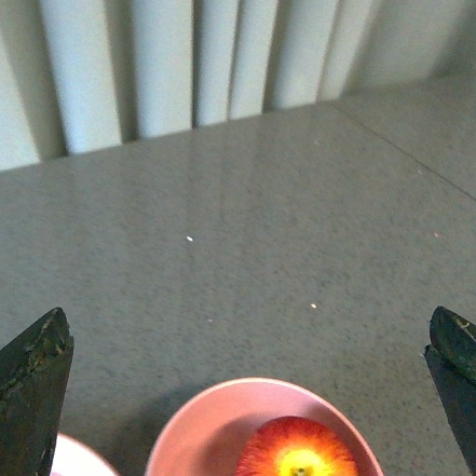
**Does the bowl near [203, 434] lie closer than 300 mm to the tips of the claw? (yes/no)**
yes

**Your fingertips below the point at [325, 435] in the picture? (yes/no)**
no

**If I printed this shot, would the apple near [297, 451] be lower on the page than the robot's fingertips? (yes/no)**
yes

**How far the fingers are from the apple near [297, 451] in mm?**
177 mm

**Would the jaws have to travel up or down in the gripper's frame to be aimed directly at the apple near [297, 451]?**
down

